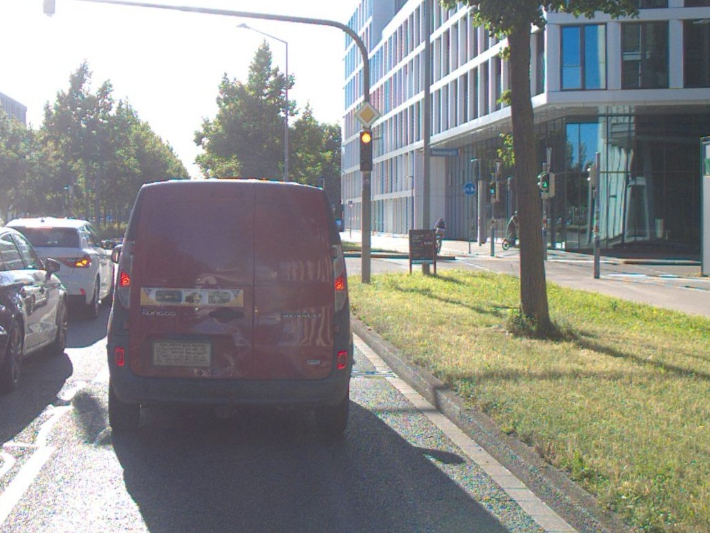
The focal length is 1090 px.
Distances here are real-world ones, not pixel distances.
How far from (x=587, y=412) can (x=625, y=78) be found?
145ft

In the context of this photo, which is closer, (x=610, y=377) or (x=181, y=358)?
(x=181, y=358)

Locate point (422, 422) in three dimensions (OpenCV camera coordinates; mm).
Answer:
(523, 1160, 8711)

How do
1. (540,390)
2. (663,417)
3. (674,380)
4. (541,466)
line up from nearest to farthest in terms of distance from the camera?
(541,466) → (663,417) → (540,390) → (674,380)

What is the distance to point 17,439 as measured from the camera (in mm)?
7378

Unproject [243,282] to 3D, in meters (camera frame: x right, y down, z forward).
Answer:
(-0.76, 0.11, 7.41)

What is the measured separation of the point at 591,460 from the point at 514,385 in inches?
113

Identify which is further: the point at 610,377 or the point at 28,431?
the point at 610,377

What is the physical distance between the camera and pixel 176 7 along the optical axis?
23011 millimetres

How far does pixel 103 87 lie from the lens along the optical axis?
6694cm

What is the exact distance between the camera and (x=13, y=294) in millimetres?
9264

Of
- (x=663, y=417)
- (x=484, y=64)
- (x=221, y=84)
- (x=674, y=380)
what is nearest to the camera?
(x=663, y=417)

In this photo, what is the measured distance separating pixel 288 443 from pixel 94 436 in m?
1.36

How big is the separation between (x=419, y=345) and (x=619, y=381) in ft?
9.39

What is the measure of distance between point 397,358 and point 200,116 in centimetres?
5888

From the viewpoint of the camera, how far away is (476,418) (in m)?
8.39

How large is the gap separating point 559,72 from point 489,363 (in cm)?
4158

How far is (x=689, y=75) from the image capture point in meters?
50.0

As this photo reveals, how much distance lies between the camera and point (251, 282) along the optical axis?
742 cm

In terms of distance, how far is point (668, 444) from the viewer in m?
7.12

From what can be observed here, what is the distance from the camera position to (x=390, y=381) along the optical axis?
1092 centimetres

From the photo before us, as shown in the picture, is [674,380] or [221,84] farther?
[221,84]

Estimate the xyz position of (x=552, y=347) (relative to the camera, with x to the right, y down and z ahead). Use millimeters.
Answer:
(2174, 848, 12409)
